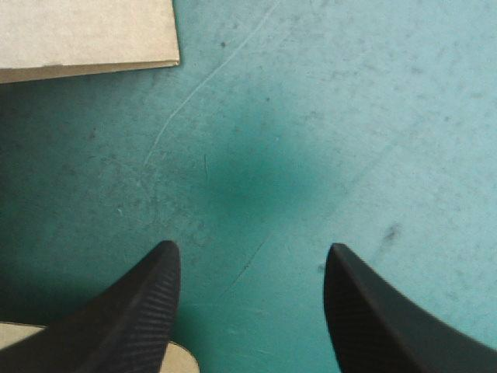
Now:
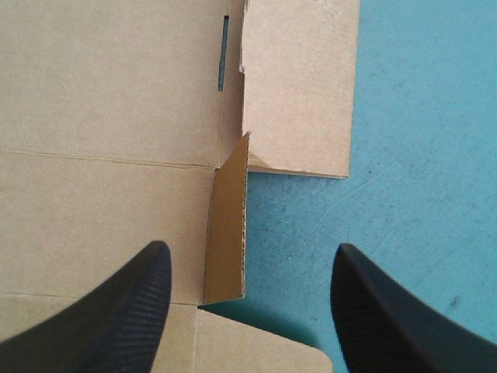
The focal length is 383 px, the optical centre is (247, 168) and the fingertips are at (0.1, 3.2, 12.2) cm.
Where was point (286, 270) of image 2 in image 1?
[119, 228]
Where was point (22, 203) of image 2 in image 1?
out of view
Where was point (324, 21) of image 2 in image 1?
out of view
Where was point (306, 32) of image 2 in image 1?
out of view
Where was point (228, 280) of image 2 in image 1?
out of view
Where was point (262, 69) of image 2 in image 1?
out of view
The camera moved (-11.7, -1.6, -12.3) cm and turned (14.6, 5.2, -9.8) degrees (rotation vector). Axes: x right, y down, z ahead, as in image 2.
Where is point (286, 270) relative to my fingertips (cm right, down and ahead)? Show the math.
In image 1: (119, 228)
Lens distortion: small
Without the rotation = (119, 228) rotated by (-14.6, -5.2, 9.8) degrees = (50, 309)
Parallax in x = 50 - 286 = -236 px
Pixels from centre = 50 - 247 = -197 px
Depth = (focal length * move right - pixels from centre * move ahead) / parallax = (383 * (-11.7) - (-197) * (-12.3)) / (-236) = (-4481.1 - 2423.1) / (-236) = -6904.2 / (-236) = 29.3 cm
Right of the camera = (x - centre x) * depth / focal length = (286 - 247) * 29.3 / 383 = 3.0 cm
Down from the camera = (y - centre y) * depth / focal length = (270 - 168) * 29.3 / 383 = 7.8 cm
Offset = (right, down, depth) - fingertips = (3.0, 7.8, 29.3) - (0.1, 3.2, 12.2) = (2.9, 4.6, 17.1) cm
Between the fingers? no
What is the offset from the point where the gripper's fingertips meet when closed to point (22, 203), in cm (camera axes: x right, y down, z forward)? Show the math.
In image 1: out of view, so can't triangulate
Estimated depth ≈ 28.3 cm
Right of the camera = (x - centre x) * depth / focal length = (22 - 247) * 28.3 / 383 = -16.6 cm
Down from the camera = (y - centre y) * depth / focal length = (203 - 168) * 28.3 / 383 = 2.6 cm
Offset = (right, down, depth) - fingertips = (-16.6, 2.6, 28.3) - (0.1, 3.2, 12.2) = (-16.7, -0.6, 16.1) cm
Between the fingers? no
